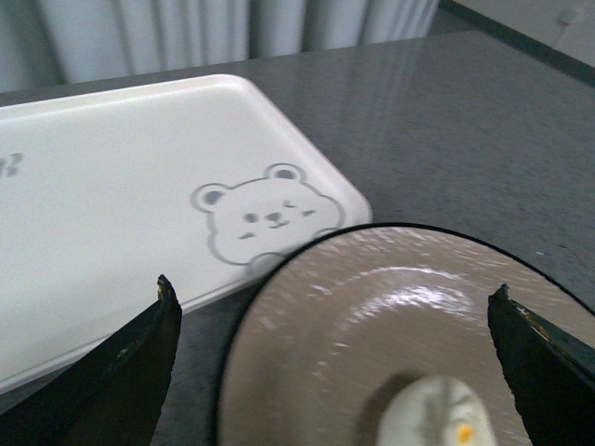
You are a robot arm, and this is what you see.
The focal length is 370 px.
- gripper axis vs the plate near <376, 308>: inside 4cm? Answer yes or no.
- No.
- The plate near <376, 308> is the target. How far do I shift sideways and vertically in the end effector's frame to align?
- 3.8cm to the right and 8.0cm down.
